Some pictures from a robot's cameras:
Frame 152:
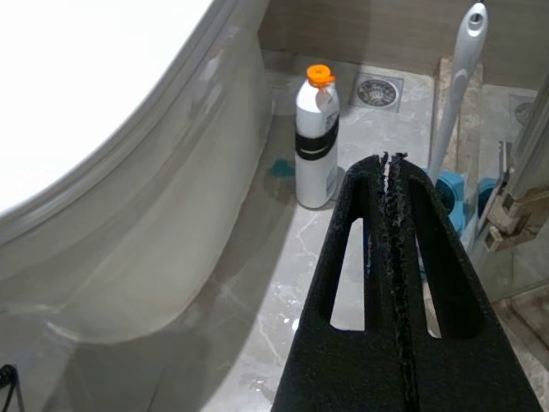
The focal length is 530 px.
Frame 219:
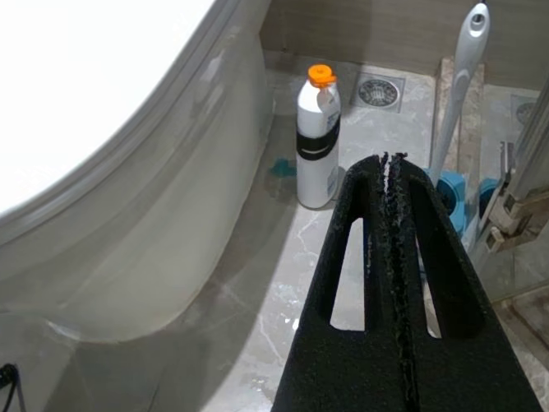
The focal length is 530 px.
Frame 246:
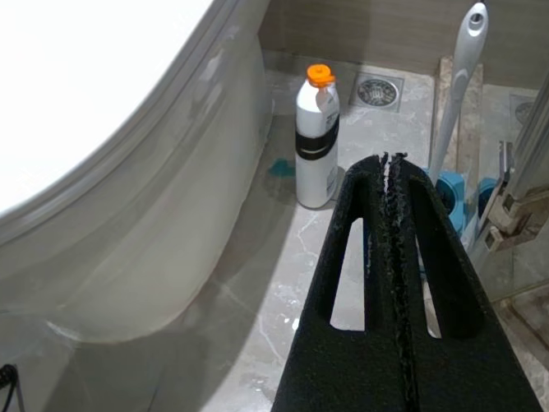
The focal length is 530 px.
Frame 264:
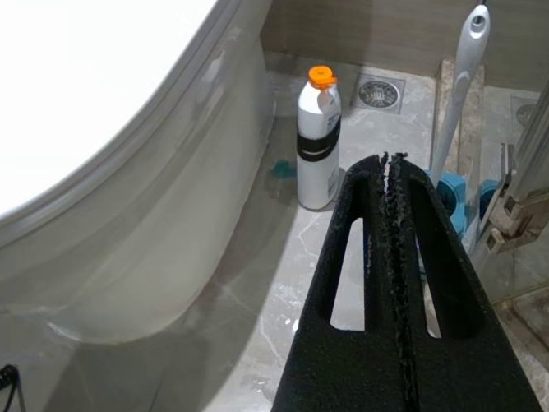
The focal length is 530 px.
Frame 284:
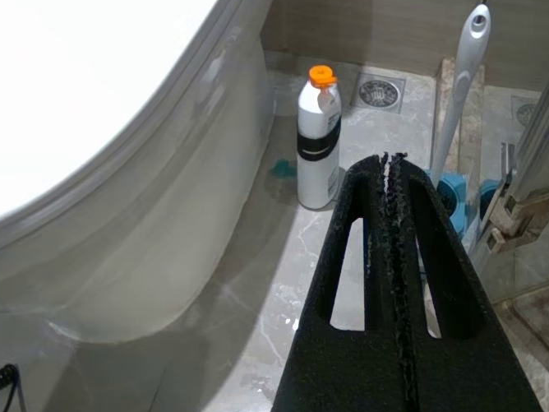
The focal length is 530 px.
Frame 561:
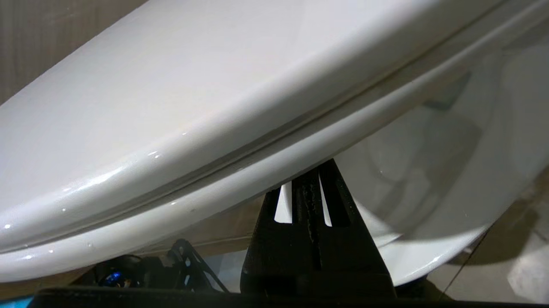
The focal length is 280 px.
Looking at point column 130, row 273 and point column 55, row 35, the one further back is point column 130, row 273.
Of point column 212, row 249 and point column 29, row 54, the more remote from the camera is point column 212, row 249.
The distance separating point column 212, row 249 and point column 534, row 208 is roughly 94.7 cm.
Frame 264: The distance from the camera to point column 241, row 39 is 54.0 cm.
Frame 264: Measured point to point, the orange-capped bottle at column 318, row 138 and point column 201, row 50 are 28.7 cm apart.
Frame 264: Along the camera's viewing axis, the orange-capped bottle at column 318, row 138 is 73.3 cm out.
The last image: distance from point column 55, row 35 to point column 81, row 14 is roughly 6.3 cm
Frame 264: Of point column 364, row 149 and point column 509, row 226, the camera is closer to point column 509, row 226.
